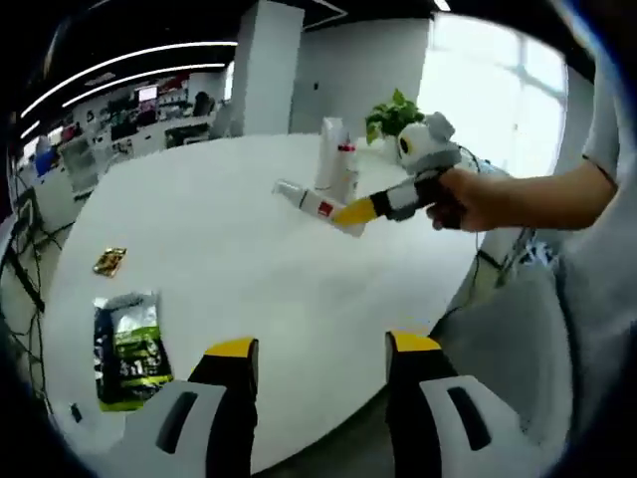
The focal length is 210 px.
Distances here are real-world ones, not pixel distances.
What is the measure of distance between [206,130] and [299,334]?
2.728 m

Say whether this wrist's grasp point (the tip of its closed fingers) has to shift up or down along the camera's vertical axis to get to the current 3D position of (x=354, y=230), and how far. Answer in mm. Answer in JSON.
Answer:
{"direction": "up", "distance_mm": 61}

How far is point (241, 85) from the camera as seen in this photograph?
6.877 ft

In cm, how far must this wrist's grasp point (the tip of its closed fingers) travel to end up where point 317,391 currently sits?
10.3

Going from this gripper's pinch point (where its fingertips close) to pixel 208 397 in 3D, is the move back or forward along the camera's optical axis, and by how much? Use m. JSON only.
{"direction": "back", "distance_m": 0.075}

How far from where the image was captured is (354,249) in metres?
0.353

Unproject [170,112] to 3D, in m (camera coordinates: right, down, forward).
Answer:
(-3.195, -2.675, 2.970)

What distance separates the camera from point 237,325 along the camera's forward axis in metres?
0.207

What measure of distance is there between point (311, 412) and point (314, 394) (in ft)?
0.064

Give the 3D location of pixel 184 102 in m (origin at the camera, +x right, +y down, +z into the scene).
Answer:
(-3.200, -3.181, 3.341)

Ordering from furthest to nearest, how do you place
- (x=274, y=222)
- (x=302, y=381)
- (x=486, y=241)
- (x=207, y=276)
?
(x=486, y=241) → (x=274, y=222) → (x=207, y=276) → (x=302, y=381)

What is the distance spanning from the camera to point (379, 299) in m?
0.273

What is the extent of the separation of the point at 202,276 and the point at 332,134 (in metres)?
0.340

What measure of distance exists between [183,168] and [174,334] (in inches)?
22.96

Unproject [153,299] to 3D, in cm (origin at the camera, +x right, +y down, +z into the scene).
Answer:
(-21.3, 7.6, 19.6)

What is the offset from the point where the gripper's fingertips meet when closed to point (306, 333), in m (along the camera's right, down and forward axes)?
(-0.015, 0.053, 0.092)

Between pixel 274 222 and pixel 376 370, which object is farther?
pixel 274 222

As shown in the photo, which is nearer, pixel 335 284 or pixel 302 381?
pixel 302 381

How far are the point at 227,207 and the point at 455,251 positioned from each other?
49.9cm

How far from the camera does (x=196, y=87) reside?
3.283 meters

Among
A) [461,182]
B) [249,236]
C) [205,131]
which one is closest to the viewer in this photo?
[461,182]

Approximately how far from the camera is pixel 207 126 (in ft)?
6.691

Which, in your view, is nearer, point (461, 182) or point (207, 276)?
point (461, 182)

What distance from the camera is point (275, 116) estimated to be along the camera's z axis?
8.405 ft

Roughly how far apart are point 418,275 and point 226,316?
0.965 ft

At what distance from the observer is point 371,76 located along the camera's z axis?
2124 millimetres

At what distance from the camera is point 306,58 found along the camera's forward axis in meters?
2.637
